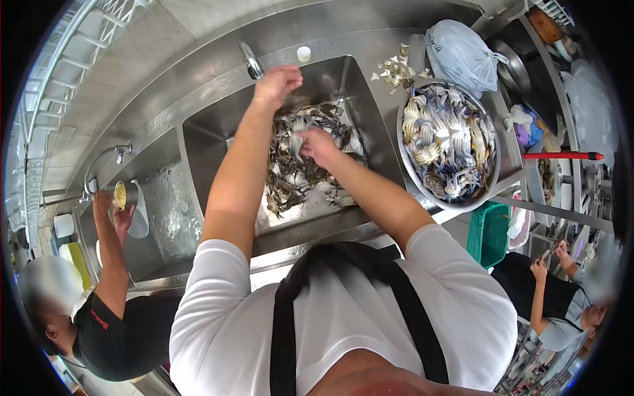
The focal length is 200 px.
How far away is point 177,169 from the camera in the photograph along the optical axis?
750mm

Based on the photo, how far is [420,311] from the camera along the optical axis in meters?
0.168

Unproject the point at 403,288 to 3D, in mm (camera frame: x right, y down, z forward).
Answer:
(102, 107, 210)

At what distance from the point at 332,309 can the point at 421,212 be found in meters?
0.239

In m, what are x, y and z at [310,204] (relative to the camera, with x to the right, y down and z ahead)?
(-0.027, 0.026, 0.908)

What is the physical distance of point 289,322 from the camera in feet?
0.628

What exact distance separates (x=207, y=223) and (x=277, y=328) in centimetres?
20.0

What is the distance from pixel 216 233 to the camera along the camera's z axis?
0.920 ft

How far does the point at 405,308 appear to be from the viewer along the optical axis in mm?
181

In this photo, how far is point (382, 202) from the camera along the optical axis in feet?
1.199

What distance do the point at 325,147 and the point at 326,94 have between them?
1.696 ft

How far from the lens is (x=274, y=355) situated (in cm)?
14.9

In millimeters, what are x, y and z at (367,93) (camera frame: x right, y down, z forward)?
(153, -322, 549)

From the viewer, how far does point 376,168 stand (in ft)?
2.702

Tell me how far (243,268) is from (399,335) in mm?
207

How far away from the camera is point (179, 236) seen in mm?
786
